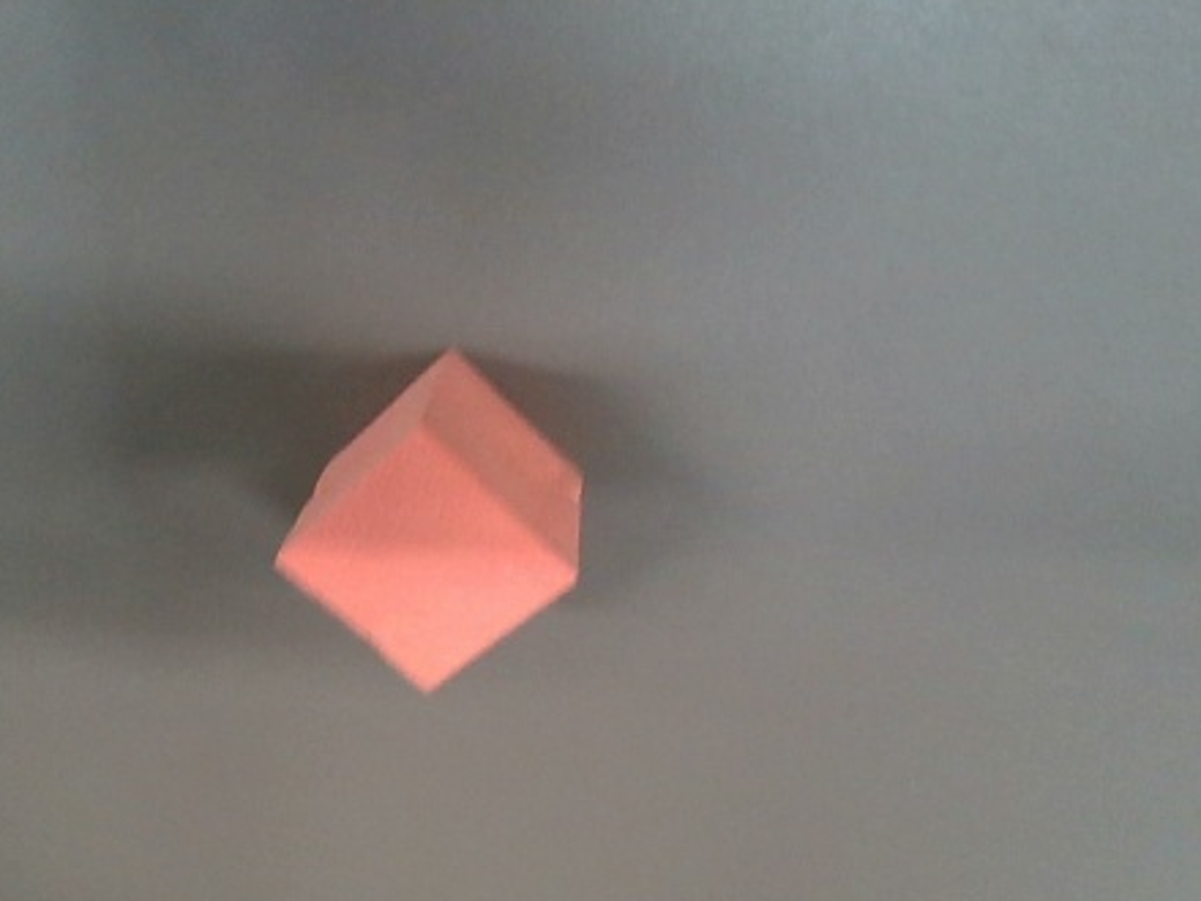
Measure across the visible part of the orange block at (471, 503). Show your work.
Physical size ~ 8.3 cm
Endpoints: (349, 626), (540, 435)
Apparent size = sqrt((540 - 349)**2 + (626 - 435)**2) = 270 px
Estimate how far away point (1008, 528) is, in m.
0.329
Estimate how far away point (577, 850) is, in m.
0.420
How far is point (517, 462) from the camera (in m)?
0.300
